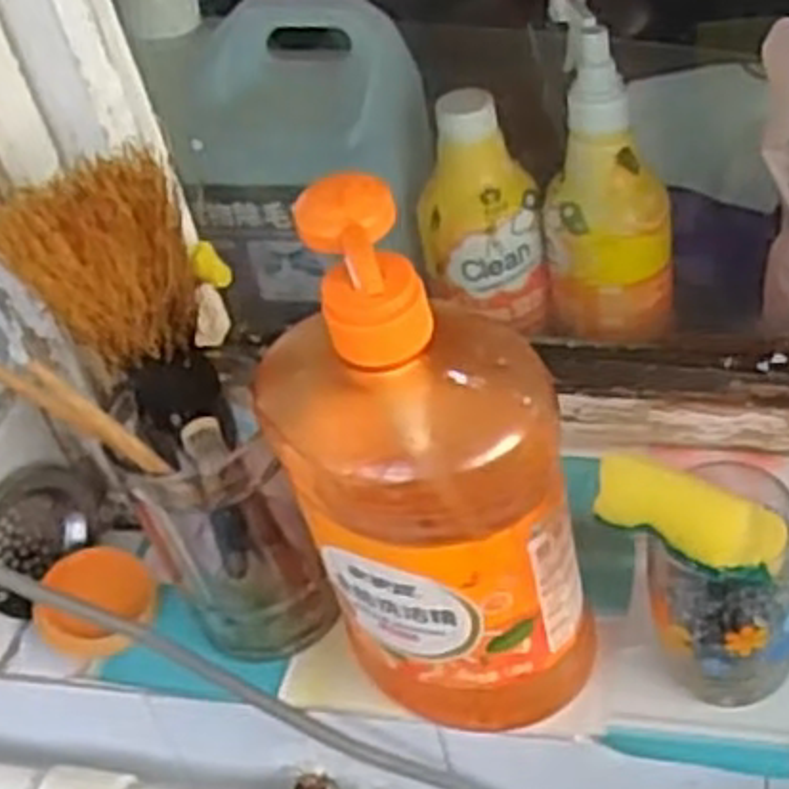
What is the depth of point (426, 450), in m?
0.446
